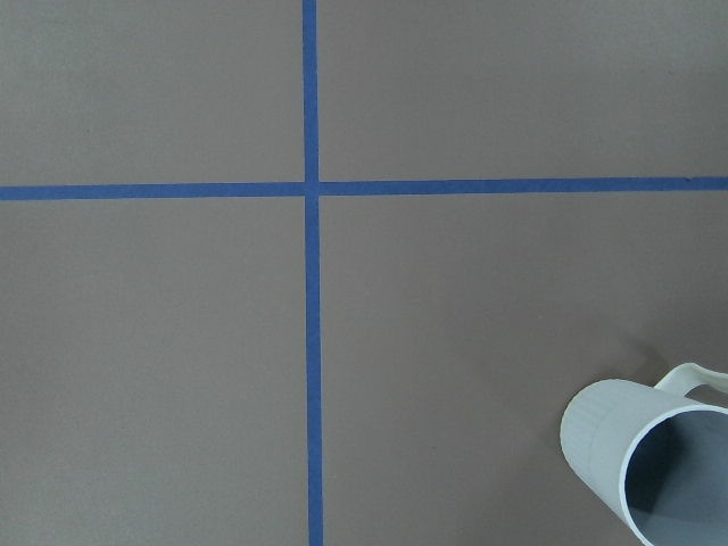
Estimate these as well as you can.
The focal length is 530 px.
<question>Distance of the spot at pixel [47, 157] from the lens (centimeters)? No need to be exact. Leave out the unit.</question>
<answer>37</answer>
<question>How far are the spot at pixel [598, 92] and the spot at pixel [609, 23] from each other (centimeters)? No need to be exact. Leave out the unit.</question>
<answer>5</answer>
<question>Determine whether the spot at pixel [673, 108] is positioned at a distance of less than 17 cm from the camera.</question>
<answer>No</answer>
